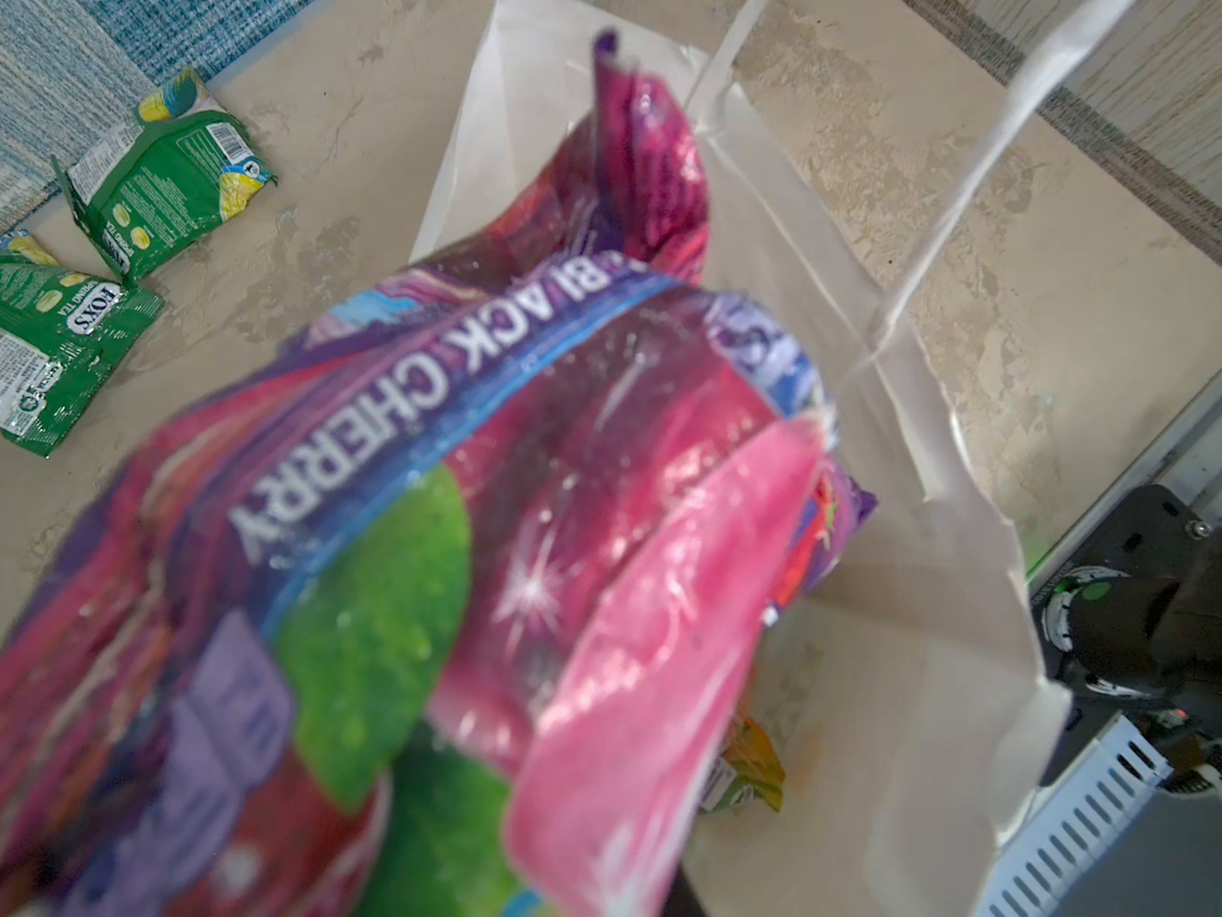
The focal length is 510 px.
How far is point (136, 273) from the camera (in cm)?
40.1
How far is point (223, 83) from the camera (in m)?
0.461
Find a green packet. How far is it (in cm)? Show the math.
Position in the image: (170, 173)
Edges: (83, 229), (239, 122)
Span in pixels = √((239 − 83)² + (229 − 122)²) = 189 px
Actual span ≈ 14.8 cm
Distance from the camera = focal length × actual span ÷ span in pixels = 510 × 14.8 ÷ 189 = 39.9 cm
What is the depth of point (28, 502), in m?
0.393
